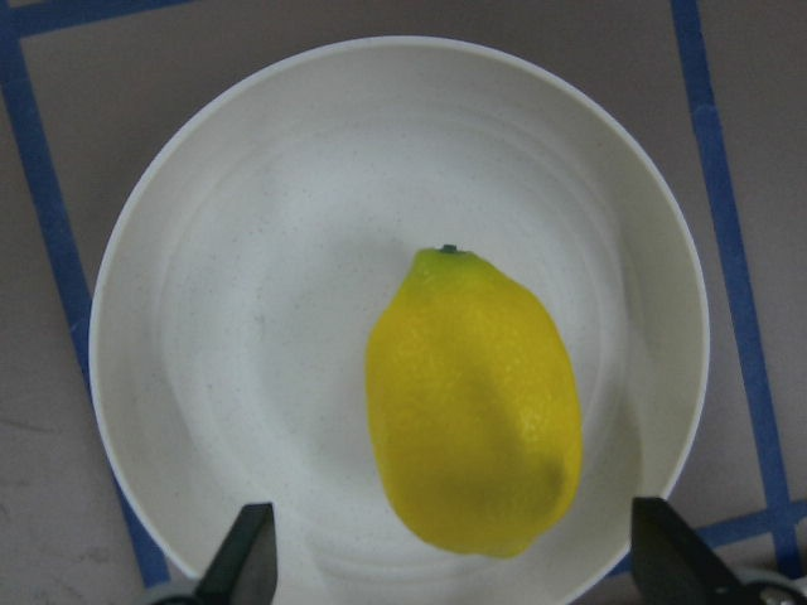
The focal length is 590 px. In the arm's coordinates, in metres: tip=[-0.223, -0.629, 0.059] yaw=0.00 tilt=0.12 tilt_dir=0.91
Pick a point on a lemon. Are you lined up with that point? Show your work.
Lemon: pixel (474, 409)
Going straight down, the gripper lands at: (449, 513)
Offset right in the image: about 0.006 m
Offset up in the image: about 0.030 m
Image right, in the arm's axes = (cos(yaw), sin(yaw)) = (cos(0.00), sin(0.00)) = (1.000, 0.000)
Image up, in the arm's axes = (-sin(yaw), cos(yaw)) = (0.000, 1.000)
Move = offset right * image right + offset up * image up = 0.006 * (1.000, 0.000) + 0.030 * (0.000, 1.000) = (0.006, 0.030) m
Target = tip + move = (-0.223, -0.629) + (0.006, 0.030) = (-0.217, -0.599) m
Distance to move = sqrt(0.006^2 + 0.030^2) = 0.031 m
Lined up (within 0.02 m)? 0.031 >= 0.02, so no
